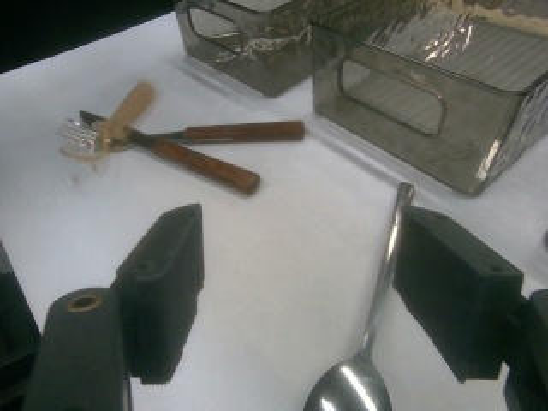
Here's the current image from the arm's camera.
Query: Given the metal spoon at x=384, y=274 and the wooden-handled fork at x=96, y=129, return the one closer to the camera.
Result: The metal spoon sits closer.
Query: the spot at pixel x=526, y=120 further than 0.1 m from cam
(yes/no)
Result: yes
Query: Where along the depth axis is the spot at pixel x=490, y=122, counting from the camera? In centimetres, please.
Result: The spot at pixel x=490, y=122 sits about 20.3 cm away.
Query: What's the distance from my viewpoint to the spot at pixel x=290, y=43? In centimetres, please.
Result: I'd estimate 32.1 cm.
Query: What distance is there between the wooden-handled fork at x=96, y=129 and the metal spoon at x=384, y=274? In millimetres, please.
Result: I'd say 258 mm.
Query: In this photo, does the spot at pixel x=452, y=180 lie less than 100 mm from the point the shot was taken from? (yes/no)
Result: no
